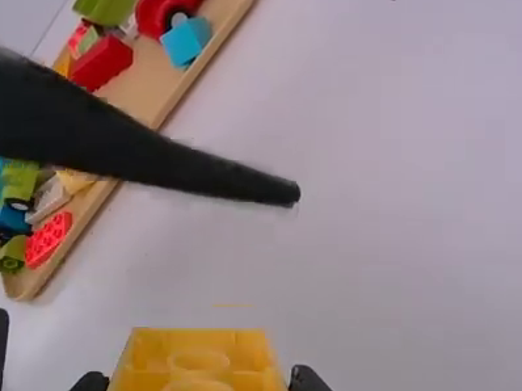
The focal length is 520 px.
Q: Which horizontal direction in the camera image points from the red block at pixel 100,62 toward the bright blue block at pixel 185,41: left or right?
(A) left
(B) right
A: (B)
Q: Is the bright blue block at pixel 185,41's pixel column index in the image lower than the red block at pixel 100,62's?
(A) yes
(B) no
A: (B)
